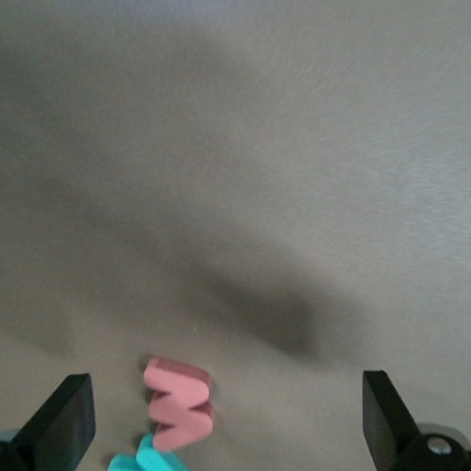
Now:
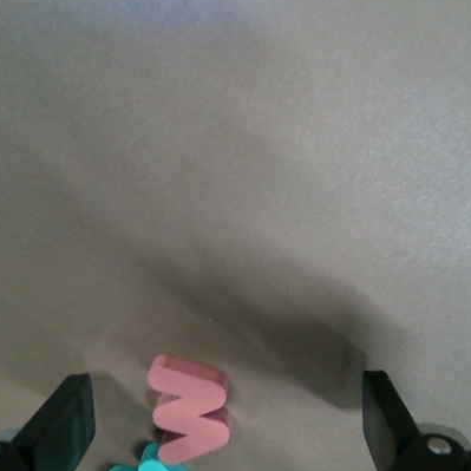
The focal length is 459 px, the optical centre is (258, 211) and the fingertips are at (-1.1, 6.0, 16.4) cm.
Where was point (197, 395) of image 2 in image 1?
[185, 391]
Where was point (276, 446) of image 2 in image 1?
[254, 435]
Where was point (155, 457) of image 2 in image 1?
[150, 445]
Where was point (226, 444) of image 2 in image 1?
[210, 433]
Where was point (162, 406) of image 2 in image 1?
[155, 402]
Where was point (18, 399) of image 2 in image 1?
[22, 396]
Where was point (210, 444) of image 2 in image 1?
[197, 433]
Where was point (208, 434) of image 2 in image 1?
[195, 425]
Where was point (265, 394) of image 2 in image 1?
[245, 388]
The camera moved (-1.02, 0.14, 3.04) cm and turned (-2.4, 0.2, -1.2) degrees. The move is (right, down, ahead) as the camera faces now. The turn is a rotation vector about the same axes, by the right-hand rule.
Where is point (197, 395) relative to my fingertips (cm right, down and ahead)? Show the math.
Same point in image 1: (185, 391)
Lens distortion: small
Without the rotation = (185, 391) rotated by (2.4, -0.2, 1.2) degrees = (181, 368)
Disparity in y = 368 - 395 = -27 px
Pixels from centre = 368 - 211 = 157 px
Depth = (focal length · move down - pixels from centre · move ahead) / disparity = (459 · 0.14 - 157 · 3.04) / (-27) = (64.26 - 477.28) / (-27) = -413.02 / (-27) = 15.3 cm
Right of the camera = (x - centre x) · depth / focal length = (197 - 258) · 15.3 / 459 = -2.0 cm
Down from the camera = (y - centre y) · depth / focal length = (395 - 211) · 15.3 / 459 = 6.1 cm
Offset = (right, down, depth) - fingertips = (-2.0, 6.1, 15.3) - (-1.1, 6.0, 16.4) = (-0.9, 0.1, -1.1) cm
If I closed now, would that point be between the fingertips? yes
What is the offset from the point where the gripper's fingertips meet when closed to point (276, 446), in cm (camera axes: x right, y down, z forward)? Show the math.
Same point in image 1: (254, 435)
Lens distortion: small
Without the rotation = (254, 435) rotated by (2.4, -0.2, 1.2) degrees = (248, 412)
Disparity in y = 412 - 446 = -34 px
Pixels from centre = 412 - 211 = 201 px
Depth = (focal length · move down - pixels from centre · move ahead) / disparity = (459 · 0.14 - 201 · 3.04) / (-34) = (64.26 - 611.04) / (-34) = -546.78 / (-34) = 16.1 cm
Right of the camera = (x - centre x) · depth / focal length = (276 - 258) · 16.1 / 459 = 0.6 cm
Down from the camera = (y - centre y) · depth / focal length = (446 - 211) · 16.1 / 459 = 8.2 cm
Offset = (right, down, depth) - fingertips = (0.6, 8.2, 16.1) - (-1.1, 6.0, 16.4) = (1.7, 2.2, -0.3) cm
If I closed now, would that point be between the fingertips? no
